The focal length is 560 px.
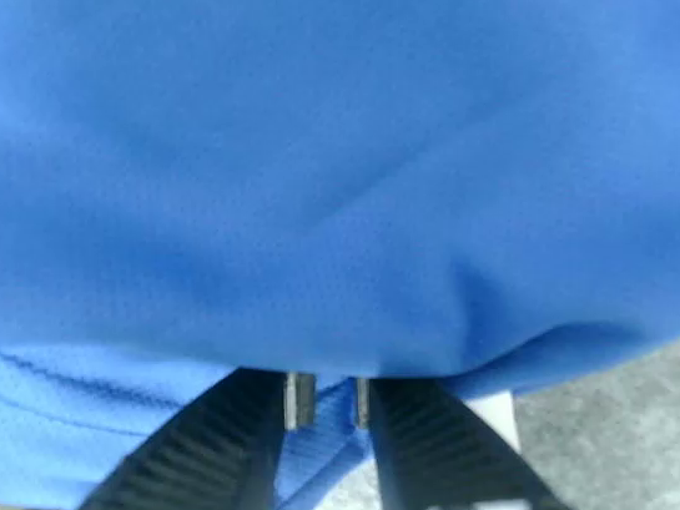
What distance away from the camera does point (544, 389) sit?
0.126m

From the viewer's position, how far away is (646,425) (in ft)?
0.437

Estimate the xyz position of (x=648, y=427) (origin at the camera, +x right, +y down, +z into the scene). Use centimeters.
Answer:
(7.3, 4.1, 13.3)

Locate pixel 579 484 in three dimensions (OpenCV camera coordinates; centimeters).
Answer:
(6.0, 5.8, 14.2)

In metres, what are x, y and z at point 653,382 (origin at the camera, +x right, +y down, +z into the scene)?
(0.070, 0.028, 0.126)

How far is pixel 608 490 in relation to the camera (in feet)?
0.473

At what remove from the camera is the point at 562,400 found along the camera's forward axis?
5.06 inches

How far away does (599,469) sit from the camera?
0.140 m

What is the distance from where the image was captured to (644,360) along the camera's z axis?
0.122 metres

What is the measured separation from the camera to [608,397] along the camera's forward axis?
5.05 inches

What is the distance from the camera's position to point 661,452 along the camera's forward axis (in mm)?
138

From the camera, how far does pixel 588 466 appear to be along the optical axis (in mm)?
139
